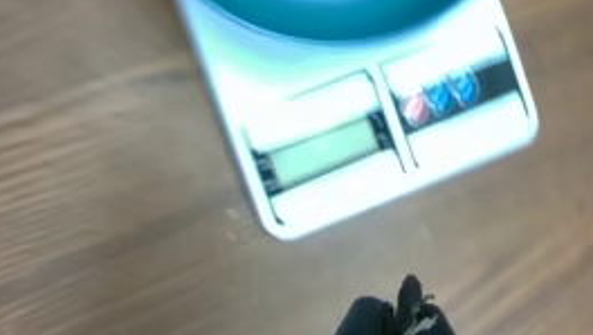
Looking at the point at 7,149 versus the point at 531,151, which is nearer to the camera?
the point at 7,149

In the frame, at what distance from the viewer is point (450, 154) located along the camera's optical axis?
37.0 centimetres

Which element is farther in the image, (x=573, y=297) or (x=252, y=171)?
(x=573, y=297)

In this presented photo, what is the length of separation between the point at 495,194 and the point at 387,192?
0.06m

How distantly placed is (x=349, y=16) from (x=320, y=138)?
62mm

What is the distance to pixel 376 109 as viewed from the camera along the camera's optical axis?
36.2 centimetres

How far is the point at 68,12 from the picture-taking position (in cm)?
36.7

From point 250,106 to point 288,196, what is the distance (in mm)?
47

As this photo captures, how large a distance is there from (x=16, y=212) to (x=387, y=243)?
0.580 ft

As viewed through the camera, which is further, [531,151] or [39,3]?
[531,151]

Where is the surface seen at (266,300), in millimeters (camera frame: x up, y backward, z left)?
(-64, -374, 13)

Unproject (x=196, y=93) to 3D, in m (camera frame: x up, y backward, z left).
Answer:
(0.038, -0.372, 0.049)

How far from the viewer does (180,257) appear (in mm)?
371

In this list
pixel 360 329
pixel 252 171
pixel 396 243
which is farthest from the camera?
pixel 396 243

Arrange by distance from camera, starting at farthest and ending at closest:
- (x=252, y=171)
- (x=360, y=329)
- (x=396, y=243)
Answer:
(x=396, y=243) → (x=252, y=171) → (x=360, y=329)

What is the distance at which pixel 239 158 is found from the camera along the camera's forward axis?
35.6cm

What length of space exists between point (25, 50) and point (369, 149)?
0.17 metres

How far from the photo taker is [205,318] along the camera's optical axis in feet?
1.22

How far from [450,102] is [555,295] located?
122mm

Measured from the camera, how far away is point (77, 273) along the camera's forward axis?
0.37 metres

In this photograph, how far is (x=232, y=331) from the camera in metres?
0.37

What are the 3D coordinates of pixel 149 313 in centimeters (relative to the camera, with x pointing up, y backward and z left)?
(-6.8, -36.9, 6.7)

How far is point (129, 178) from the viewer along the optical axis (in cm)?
36.9
